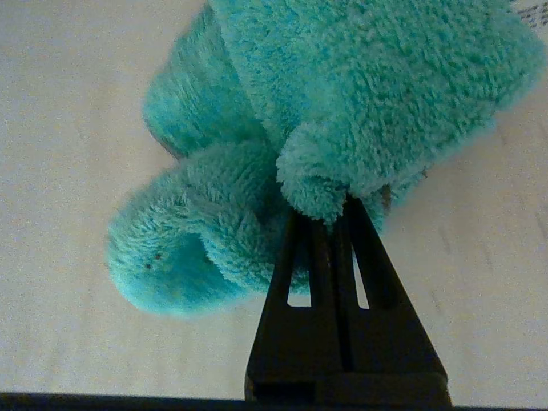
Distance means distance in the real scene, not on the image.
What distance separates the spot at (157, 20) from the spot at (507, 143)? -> 15.0 cm
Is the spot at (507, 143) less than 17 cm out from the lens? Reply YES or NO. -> YES
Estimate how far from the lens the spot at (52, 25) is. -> 18.0 cm
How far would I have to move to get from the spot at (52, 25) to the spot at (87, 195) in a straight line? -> 8.9 cm
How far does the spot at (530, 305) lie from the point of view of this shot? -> 12.3 cm
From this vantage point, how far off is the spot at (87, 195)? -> 15.7 cm
